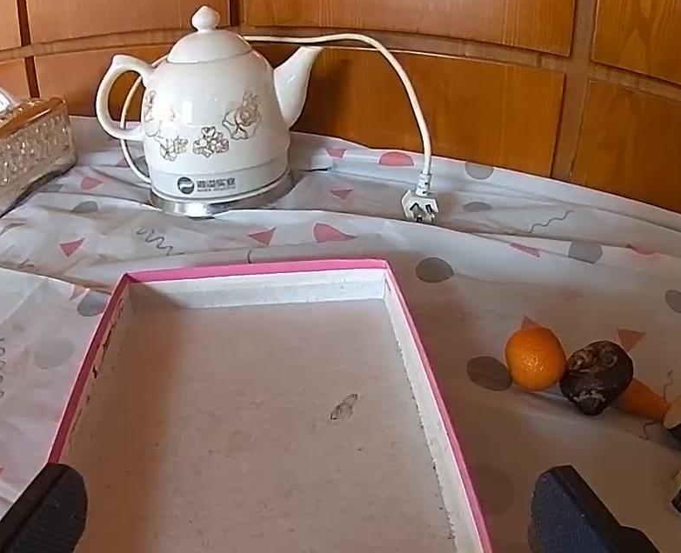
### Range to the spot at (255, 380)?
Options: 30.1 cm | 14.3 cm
30.1 cm

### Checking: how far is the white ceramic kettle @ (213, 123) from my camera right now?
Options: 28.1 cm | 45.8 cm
45.8 cm

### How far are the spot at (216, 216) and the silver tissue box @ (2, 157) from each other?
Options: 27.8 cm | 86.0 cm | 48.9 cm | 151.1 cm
27.8 cm

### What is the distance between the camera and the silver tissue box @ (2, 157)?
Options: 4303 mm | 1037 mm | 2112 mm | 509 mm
509 mm

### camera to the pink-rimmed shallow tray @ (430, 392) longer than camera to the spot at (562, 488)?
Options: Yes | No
Yes

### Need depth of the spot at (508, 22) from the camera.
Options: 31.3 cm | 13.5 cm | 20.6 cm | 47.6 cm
47.6 cm

